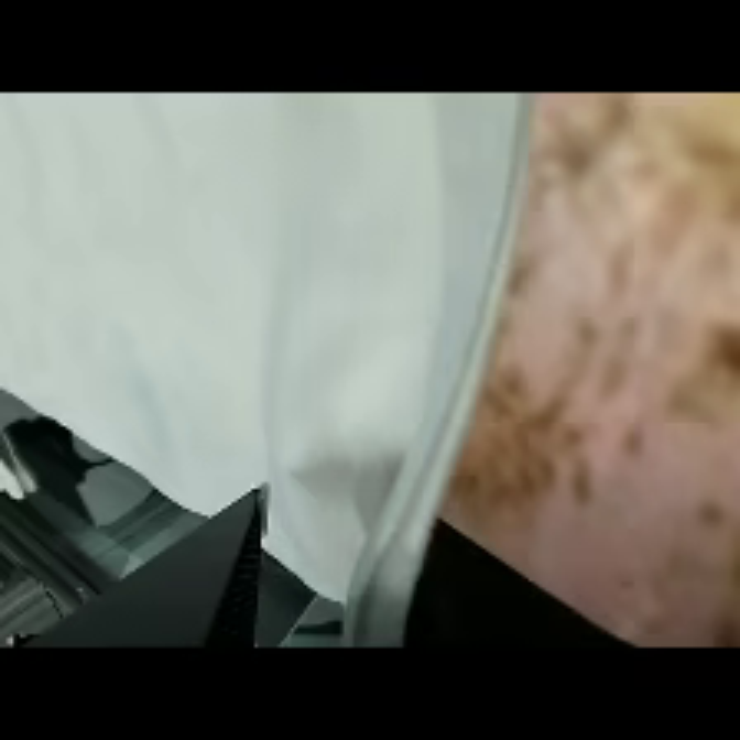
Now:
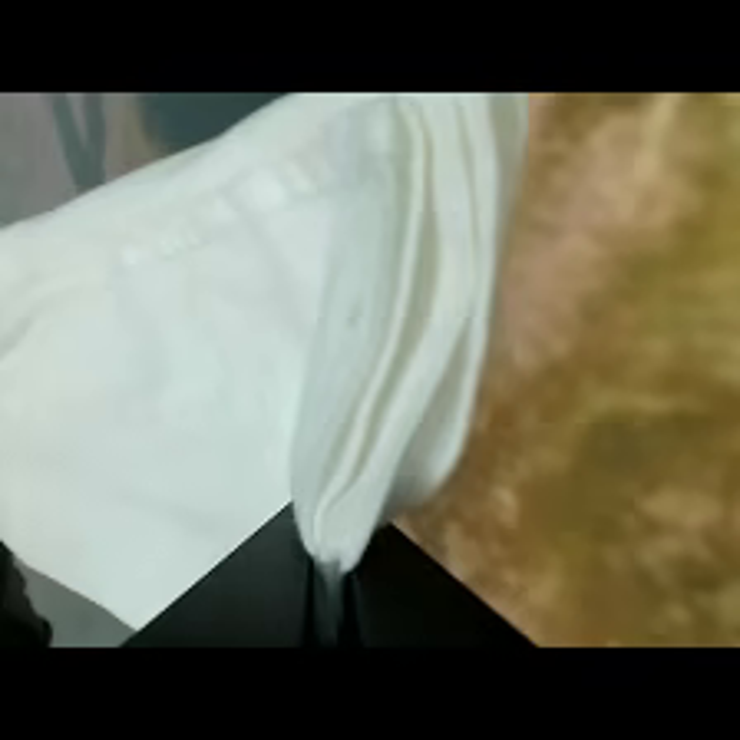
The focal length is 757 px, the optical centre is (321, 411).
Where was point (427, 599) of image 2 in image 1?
on the gripper
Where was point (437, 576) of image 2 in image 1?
on the gripper
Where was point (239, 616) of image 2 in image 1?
on the gripper
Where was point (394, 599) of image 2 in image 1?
on the gripper
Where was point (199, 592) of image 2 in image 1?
on the gripper
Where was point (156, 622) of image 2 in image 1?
on the gripper
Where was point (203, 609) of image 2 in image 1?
on the gripper
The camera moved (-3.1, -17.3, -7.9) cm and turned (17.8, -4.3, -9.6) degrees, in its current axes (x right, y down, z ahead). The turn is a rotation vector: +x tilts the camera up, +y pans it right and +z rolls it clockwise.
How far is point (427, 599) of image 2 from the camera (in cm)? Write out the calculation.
In image 1: it moves with the camera, so can't triangulate
Depth: about 13.4 cm
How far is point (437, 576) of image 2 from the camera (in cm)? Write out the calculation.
In image 1: it moves with the camera, so can't triangulate
Depth: about 14.5 cm
